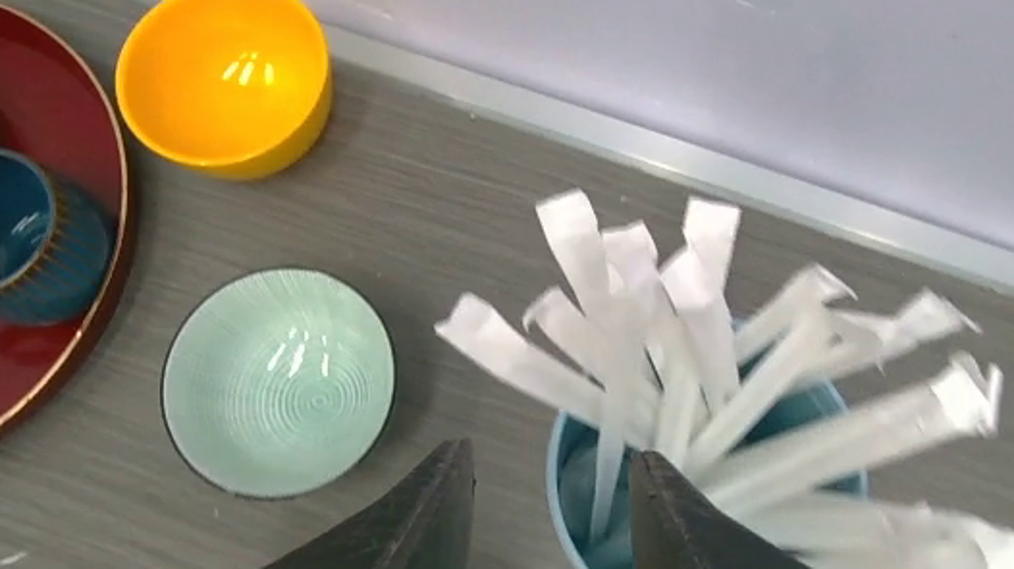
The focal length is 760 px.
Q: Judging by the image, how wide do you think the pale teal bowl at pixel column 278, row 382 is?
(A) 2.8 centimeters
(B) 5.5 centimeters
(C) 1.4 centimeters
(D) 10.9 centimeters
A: D
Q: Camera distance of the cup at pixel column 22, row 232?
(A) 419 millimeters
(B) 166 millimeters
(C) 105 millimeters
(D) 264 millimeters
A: A
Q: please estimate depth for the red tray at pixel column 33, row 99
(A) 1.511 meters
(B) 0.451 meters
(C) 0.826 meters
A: B
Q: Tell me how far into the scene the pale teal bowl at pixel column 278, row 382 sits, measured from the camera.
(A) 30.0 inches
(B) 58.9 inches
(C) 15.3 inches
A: C
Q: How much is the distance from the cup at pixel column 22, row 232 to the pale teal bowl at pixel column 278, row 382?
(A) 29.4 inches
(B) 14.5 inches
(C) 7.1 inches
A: C
